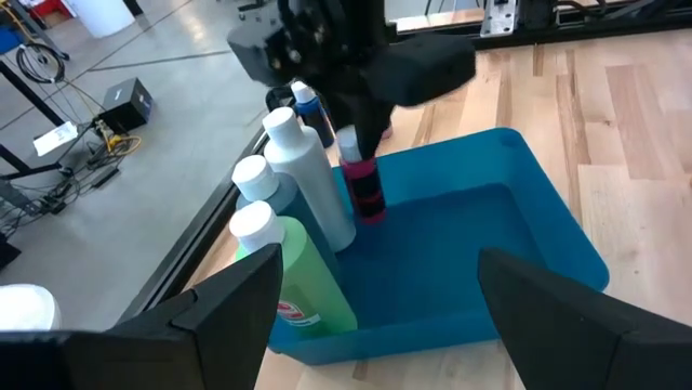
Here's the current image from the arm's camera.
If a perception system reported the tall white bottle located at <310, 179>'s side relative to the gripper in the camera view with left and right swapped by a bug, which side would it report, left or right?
Right
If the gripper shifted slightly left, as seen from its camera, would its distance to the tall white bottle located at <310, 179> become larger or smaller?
Smaller
